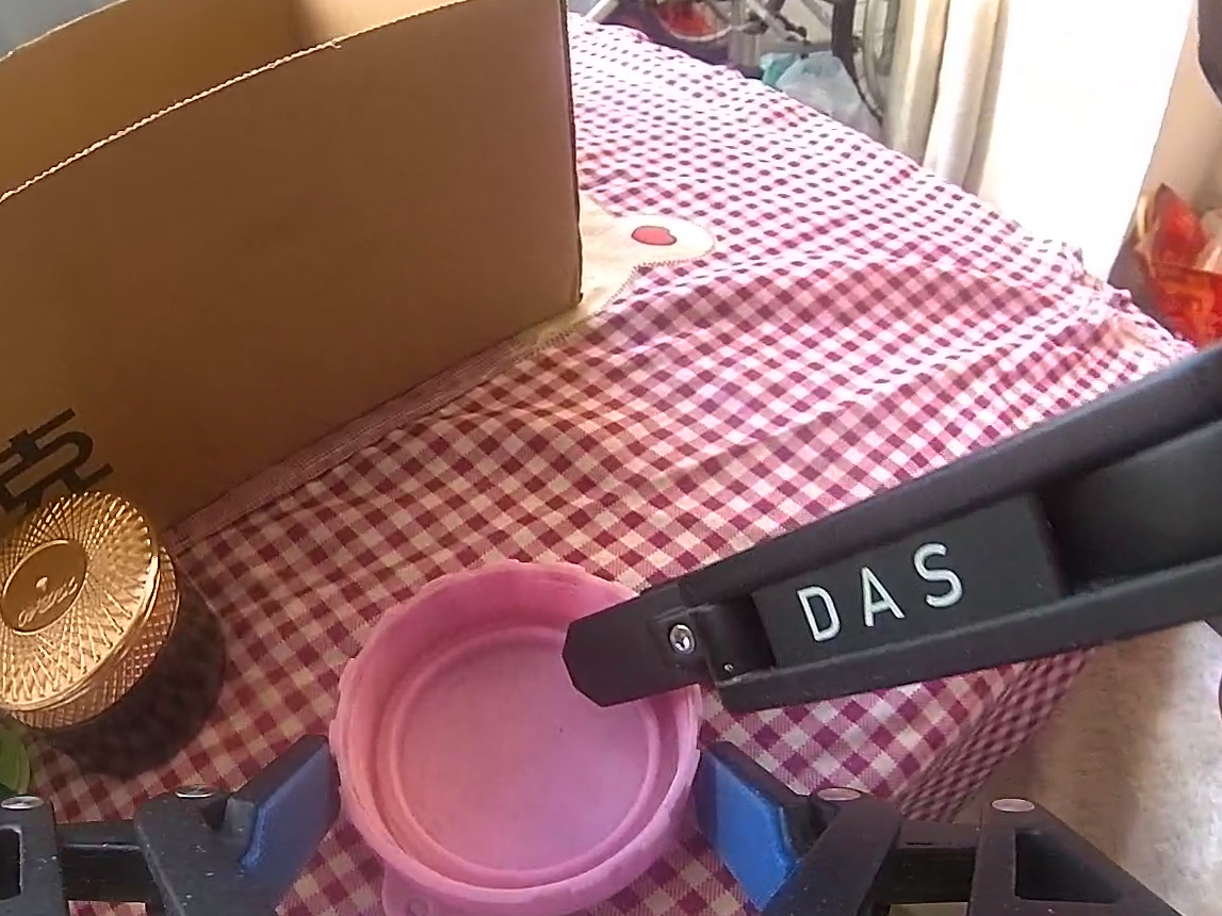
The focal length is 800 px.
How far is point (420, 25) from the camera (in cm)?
14.6
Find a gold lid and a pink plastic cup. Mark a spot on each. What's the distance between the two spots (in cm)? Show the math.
Gold lid: at (63, 609), depth ≈ 14.3 cm
Pink plastic cup: at (517, 758), depth ≈ 13.8 cm
Gap across the image ≈ 9.5 cm
Depth gap = 14.3 - 13.8 = 0.5 cm
Straight-line distance = √(gap across the image² + depth gap²) = √(9.5² + 0.5²) = 9.5 cm
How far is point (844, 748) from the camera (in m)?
0.15
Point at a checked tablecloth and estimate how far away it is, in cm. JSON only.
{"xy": [784, 419], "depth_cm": 20.6}
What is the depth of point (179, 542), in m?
0.20
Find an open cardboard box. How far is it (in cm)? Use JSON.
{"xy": [176, 216], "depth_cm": 14.6}
